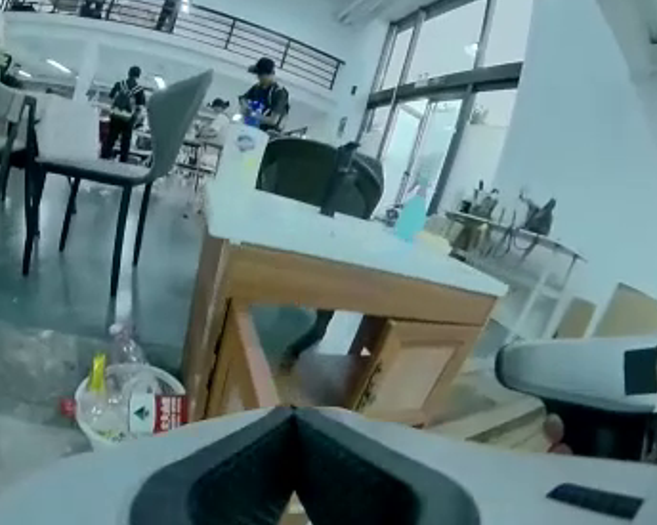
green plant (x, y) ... can't see any green plant
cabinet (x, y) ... 331,306
